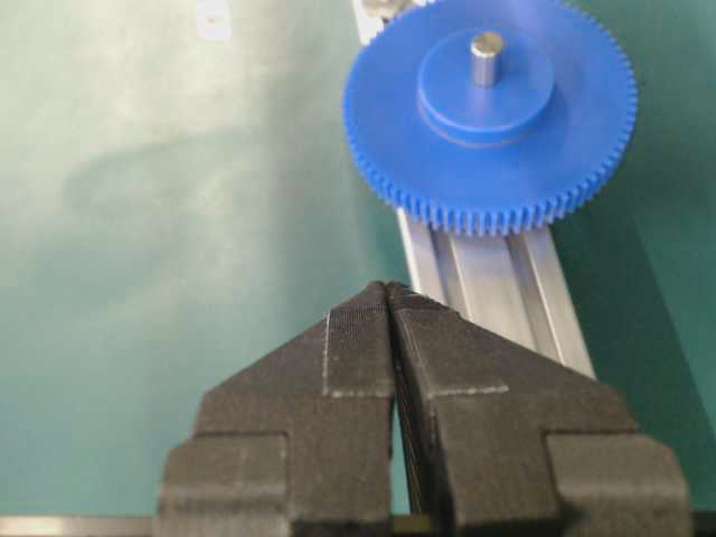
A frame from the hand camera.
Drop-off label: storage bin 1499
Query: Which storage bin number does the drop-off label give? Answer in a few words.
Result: Bin 1499
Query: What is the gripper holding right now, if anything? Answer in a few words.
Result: It's holding nothing.
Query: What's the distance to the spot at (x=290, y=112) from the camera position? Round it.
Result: About 41 centimetres
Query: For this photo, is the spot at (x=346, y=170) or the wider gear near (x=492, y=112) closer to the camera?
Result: The wider gear near (x=492, y=112)
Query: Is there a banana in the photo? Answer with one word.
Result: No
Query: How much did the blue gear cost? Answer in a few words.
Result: Can't tell from the photo.
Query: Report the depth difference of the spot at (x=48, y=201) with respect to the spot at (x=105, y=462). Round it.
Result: About 7 centimetres
